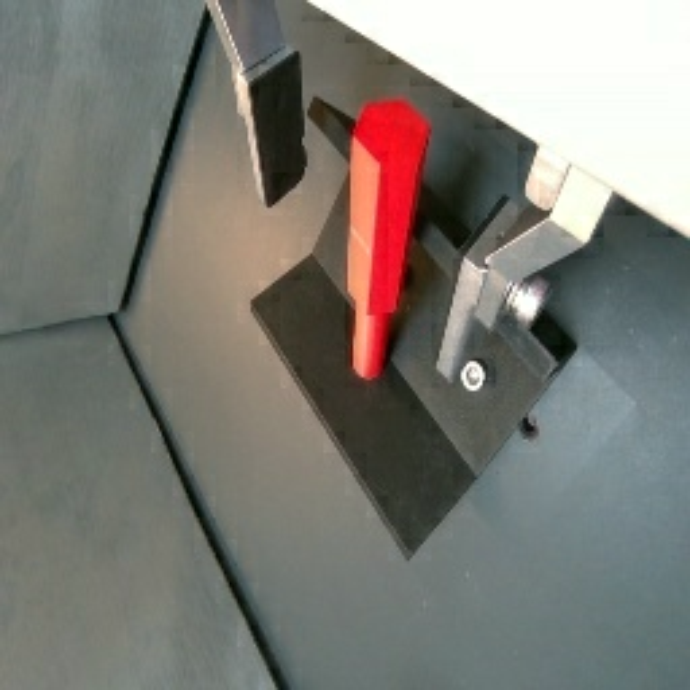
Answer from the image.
How far is the spot at (656, 397) from me, looking through this camera?
14.9 centimetres
How far does the camera sit from the spot at (467, 192)?
18.5 centimetres
How far apart are the spot at (419, 138) and the spot at (308, 225) in real space, point to point?
12.9 centimetres
Would you say the spot at (111, 211) or the spot at (419, 138) is farther from the camera?
the spot at (111, 211)
Order the spot at (230, 308) and the spot at (308, 225) by distance to the camera: which is closest?
the spot at (308, 225)
Looking at this photo, what's the depth of the spot at (260, 338)?
26.7 centimetres
